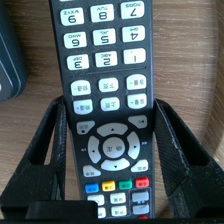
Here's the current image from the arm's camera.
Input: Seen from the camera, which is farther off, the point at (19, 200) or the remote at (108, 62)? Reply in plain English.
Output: It would be the remote at (108, 62).
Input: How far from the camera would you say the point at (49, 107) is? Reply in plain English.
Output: The depth is 12.2 cm.
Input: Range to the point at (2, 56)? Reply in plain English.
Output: Roughly 10.9 cm.
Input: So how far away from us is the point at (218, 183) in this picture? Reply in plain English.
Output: 8.5 cm.
